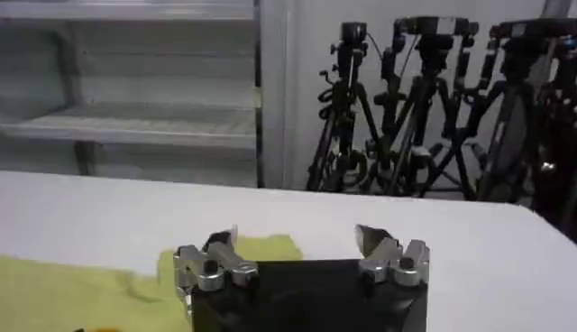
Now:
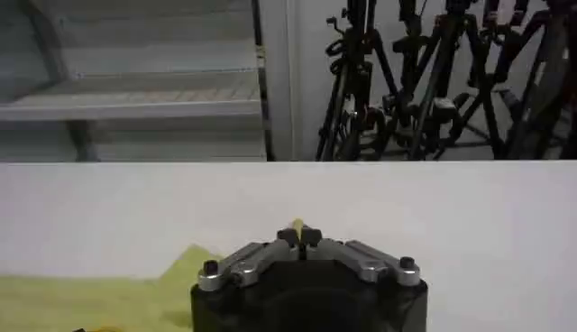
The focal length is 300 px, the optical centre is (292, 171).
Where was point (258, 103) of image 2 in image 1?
[253, 138]
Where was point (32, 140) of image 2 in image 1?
[37, 156]
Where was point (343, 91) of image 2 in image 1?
[330, 134]
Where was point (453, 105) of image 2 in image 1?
[428, 153]
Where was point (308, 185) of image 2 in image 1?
[287, 208]
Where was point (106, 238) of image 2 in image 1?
[122, 236]
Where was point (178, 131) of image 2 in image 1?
[178, 158]
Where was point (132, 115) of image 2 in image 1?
[138, 140]
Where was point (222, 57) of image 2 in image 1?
[225, 95]
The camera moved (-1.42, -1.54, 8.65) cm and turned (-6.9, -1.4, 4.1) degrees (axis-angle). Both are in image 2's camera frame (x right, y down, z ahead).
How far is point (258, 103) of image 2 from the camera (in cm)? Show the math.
Match in image 1: (253, 138)
Lens distortion: small
Corrected for the turn = (253, 138) rotated by (6.9, 1.4, -4.1) degrees = (256, 104)
Disparity in x = 256 - 258 = -2 px, too small to triangulate
Estimated depth ≈ 79.4 cm
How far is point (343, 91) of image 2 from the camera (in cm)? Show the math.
Match in image 1: (330, 134)
Lens distortion: small
Corrected for the turn = (330, 134) rotated by (6.9, 1.4, -4.1) degrees = (334, 93)
Disparity in x = 334 - 343 = -9 px, too small to triangulate
Estimated depth ≈ 86.6 cm
